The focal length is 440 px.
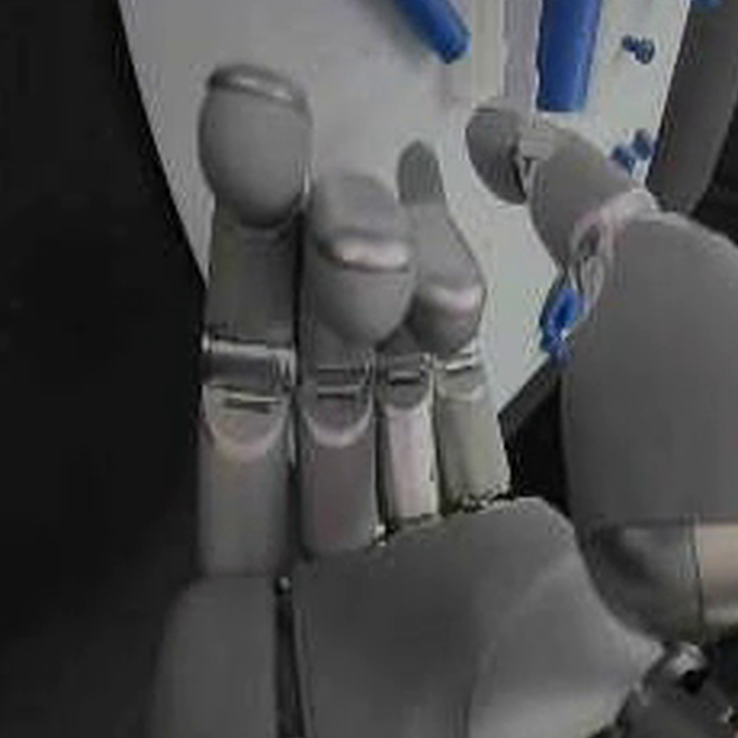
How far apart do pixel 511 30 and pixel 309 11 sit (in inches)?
3.84

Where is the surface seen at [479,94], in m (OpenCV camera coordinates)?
(0.046, -0.098, 0.172)

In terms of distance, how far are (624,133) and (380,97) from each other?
0.234 metres

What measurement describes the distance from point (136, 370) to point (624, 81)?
30.9 cm

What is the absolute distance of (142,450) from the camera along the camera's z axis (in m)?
0.180

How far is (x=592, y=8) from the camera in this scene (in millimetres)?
133

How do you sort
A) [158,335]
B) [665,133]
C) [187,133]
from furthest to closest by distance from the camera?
[665,133] → [158,335] → [187,133]

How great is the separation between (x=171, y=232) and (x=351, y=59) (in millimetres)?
77

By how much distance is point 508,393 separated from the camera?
386 mm

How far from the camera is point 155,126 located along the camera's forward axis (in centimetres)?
11.5

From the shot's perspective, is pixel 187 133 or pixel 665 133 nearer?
pixel 187 133

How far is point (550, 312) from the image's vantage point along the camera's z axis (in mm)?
337

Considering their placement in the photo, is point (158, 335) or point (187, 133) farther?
point (158, 335)

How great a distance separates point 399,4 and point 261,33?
0.048 metres

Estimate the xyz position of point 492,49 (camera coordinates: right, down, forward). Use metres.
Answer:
(0.049, -0.111, 0.160)

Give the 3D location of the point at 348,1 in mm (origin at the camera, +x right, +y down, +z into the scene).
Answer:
(-13, -94, 122)

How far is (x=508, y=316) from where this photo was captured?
0.997 feet

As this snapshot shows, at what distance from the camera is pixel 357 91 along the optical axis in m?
0.144

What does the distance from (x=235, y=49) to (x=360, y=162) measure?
0.205 ft

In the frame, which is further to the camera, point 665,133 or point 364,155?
point 665,133

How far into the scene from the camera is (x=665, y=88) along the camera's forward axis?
10.97 inches

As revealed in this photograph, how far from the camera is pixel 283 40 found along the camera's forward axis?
0.394 feet

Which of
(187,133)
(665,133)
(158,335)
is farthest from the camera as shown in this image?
(665,133)
